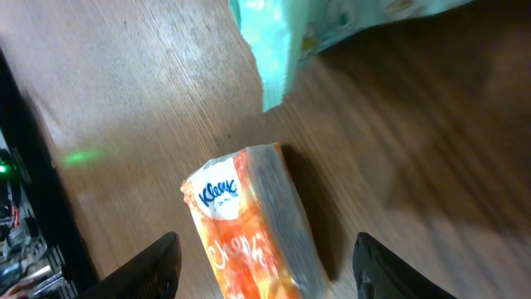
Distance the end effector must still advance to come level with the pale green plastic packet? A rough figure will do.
Roughly 17 mm

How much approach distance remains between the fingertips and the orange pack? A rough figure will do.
Roughly 19 mm

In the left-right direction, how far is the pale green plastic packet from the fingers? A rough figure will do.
8 mm right

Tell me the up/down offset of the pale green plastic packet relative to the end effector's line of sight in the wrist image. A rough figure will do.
70 mm up

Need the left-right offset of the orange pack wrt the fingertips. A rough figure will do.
5 mm left

